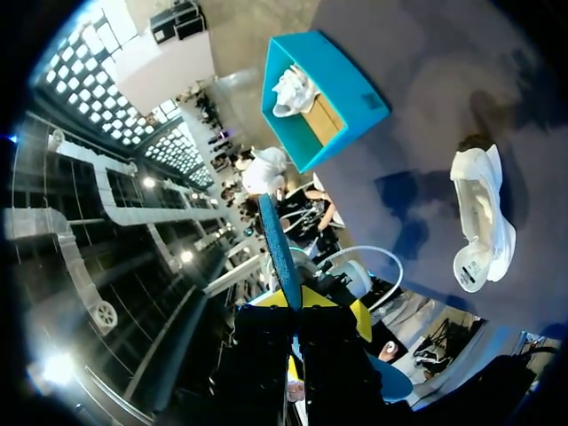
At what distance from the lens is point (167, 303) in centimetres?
422.3

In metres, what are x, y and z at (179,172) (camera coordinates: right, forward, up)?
(-4.895, 6.557, 1.912)

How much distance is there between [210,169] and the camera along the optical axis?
6528mm

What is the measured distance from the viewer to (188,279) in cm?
571.6

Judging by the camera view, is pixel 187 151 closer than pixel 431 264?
No

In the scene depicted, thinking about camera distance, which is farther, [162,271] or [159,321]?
[162,271]

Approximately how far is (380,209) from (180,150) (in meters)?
7.662

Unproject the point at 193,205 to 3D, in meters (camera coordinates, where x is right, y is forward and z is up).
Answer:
(-4.206, 6.825, 0.525)

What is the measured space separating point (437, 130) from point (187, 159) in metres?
7.914

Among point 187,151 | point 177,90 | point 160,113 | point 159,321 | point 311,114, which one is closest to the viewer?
point 311,114

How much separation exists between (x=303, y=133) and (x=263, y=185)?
58.97 inches

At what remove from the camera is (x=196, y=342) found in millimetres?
4182

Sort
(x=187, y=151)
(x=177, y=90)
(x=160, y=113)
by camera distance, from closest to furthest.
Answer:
(x=177, y=90), (x=160, y=113), (x=187, y=151)

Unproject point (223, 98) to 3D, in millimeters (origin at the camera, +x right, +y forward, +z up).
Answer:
(-2311, 4678, 3755)

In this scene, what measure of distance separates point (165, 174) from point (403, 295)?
8691 millimetres

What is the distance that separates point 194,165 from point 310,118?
24.581 ft

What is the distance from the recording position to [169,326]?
147.99 inches

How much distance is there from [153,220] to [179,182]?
2.394 meters

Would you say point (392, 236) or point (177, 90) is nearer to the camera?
point (392, 236)

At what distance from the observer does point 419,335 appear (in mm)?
886

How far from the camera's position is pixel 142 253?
4.051 m

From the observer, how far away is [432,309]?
950 mm

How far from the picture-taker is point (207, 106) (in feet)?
17.597
